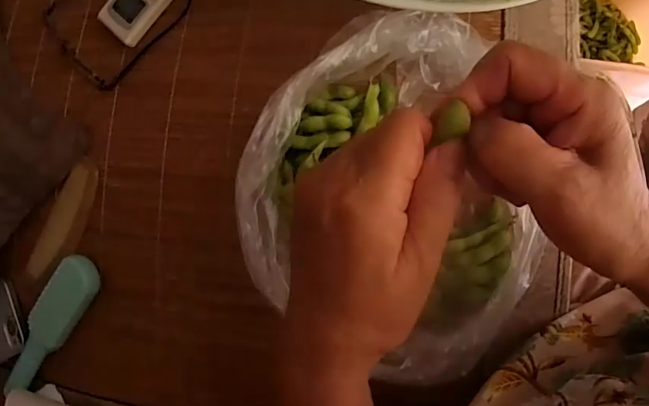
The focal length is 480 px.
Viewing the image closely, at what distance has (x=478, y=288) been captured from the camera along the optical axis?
12.68 inches

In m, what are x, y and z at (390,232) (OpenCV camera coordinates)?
(0.026, 0.012, 0.185)

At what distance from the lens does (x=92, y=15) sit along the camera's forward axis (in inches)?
16.07

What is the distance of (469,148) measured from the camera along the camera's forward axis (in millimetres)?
193

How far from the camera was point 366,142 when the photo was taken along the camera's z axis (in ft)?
0.65

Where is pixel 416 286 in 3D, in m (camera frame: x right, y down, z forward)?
(0.038, 0.035, 0.196)

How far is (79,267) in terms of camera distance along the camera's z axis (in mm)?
371

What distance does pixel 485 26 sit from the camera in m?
0.35

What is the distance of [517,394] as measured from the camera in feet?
0.94

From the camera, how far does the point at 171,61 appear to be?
0.39m

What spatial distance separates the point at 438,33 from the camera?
1.000 ft
